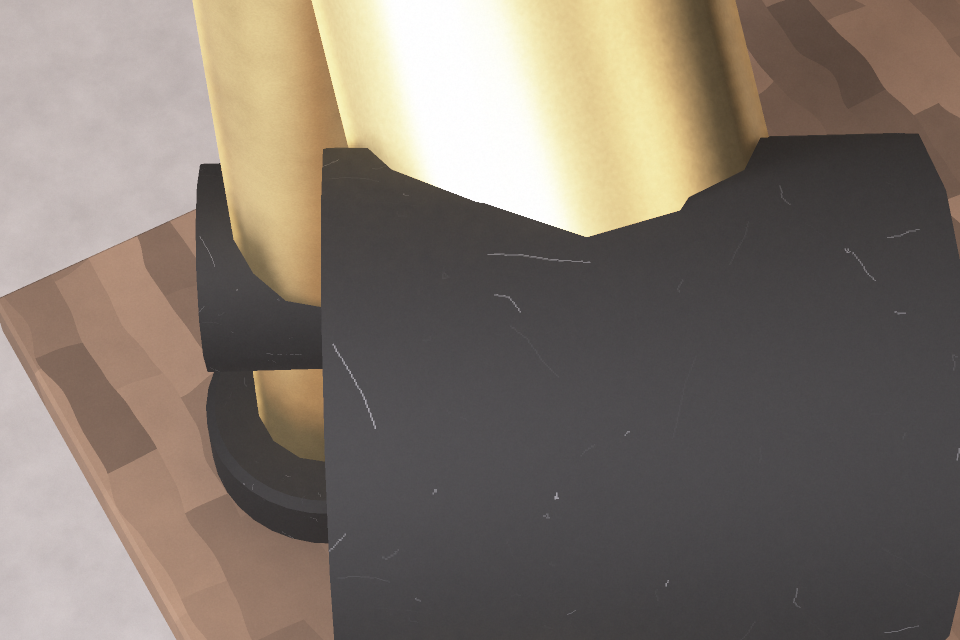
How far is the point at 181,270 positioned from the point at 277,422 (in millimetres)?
136

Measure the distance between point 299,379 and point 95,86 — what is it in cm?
142.7

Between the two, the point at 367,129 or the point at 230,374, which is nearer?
the point at 367,129

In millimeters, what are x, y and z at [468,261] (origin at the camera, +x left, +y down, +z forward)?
(2, -8, 309)

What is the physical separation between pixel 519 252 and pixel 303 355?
1.789 ft

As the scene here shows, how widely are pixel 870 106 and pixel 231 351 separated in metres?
0.394

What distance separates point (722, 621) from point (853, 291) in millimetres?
51

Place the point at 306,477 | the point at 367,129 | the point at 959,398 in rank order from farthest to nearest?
1. the point at 306,477
2. the point at 367,129
3. the point at 959,398

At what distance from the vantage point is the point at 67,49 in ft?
7.475

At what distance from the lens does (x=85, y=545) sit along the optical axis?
1.970 metres

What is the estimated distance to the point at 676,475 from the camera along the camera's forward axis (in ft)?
0.998

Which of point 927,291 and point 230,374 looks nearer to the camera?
point 927,291

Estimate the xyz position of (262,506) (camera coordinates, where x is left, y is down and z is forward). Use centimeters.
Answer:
(9.2, 7.9, 94.1)

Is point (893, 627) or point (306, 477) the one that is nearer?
point (893, 627)

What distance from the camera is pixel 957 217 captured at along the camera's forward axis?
1.055 meters

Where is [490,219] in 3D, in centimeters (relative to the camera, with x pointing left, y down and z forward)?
(-0.1, -1.4, 31.3)

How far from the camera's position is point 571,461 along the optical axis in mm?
303

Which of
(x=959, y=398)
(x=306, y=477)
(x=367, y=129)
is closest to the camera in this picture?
(x=959, y=398)

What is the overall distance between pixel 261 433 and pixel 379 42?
0.636 metres

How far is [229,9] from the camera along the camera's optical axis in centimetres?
66.6

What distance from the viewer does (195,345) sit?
3.316ft

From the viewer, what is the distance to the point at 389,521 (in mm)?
305

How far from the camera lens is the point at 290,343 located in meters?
0.843
